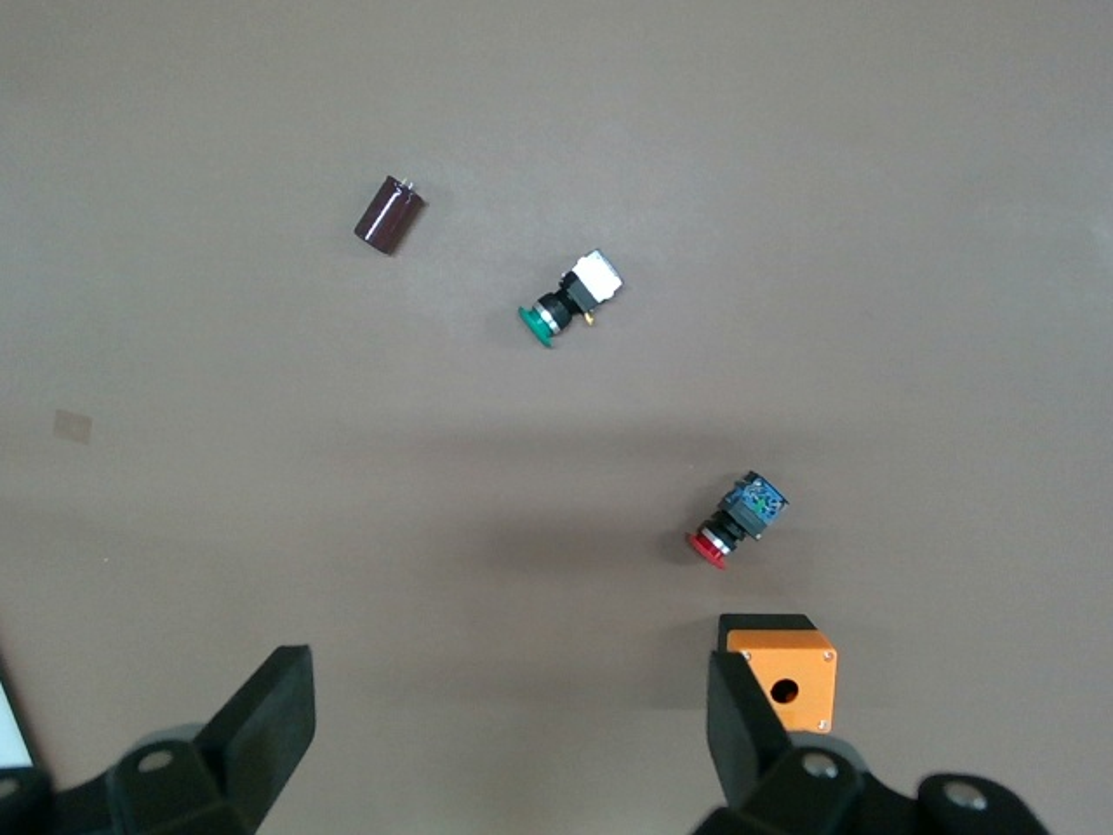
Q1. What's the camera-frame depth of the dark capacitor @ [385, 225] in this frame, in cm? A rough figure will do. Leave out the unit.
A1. 50

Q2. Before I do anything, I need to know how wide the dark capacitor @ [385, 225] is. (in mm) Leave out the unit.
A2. 30

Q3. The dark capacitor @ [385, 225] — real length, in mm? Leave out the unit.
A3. 54

